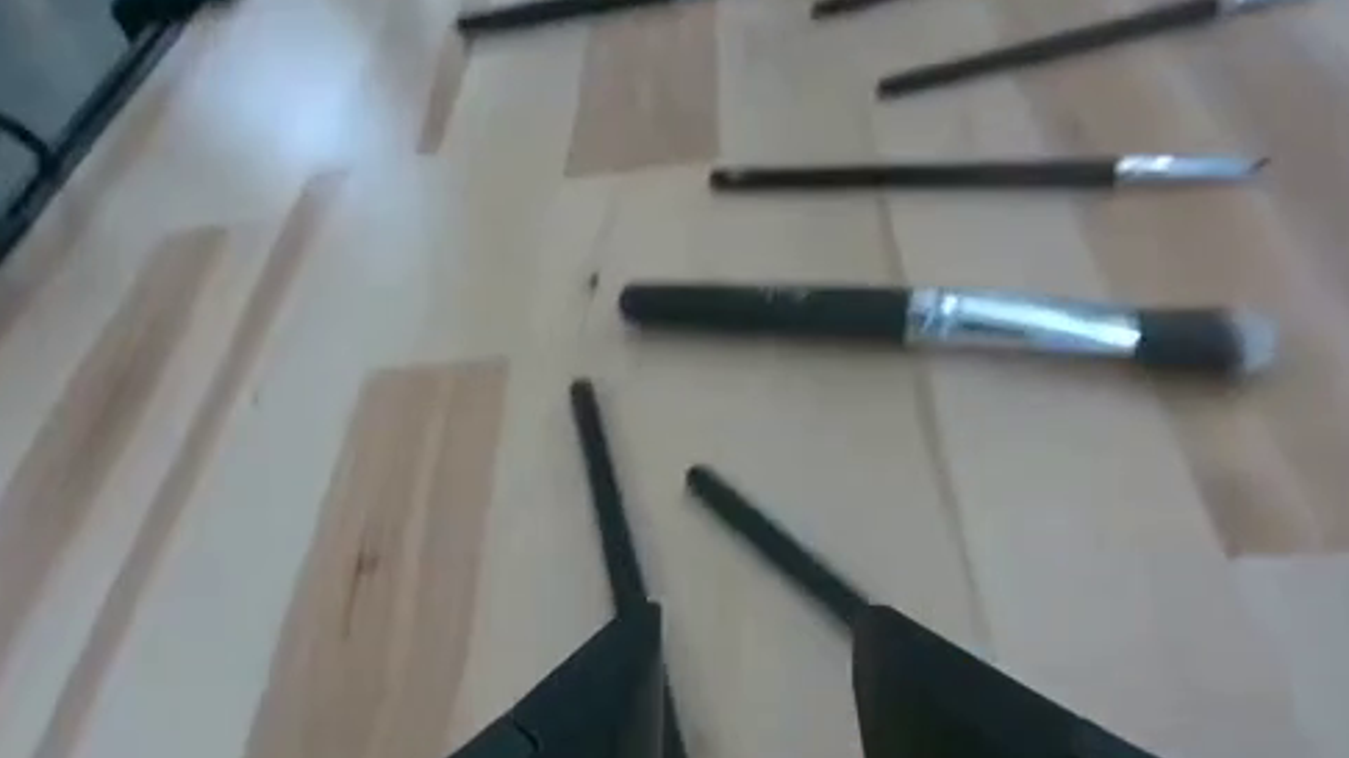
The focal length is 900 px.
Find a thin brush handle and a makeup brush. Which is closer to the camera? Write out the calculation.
Thin brush handle: at (1153, 18), depth ≈ 26.5 cm
Makeup brush: at (1189, 340), depth ≈ 17.8 cm
Comparison: 17.8 < 26.5
Closer: makeup brush
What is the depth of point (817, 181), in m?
0.240
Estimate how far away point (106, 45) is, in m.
0.381
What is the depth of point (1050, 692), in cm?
14.4
